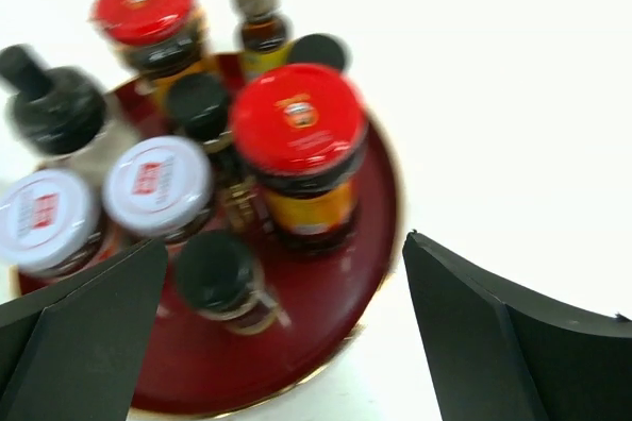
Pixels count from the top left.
How far should the hand move laterally to line up with the small black-capped bottle near (216, 273)? I need it in centimeters. A rough figure will do. left: 3 centimeters
Estimate the distance between the camera and the red-capped dark jar near (297, 124). I need it in centimeters. A rough figure will do. about 20 centimeters
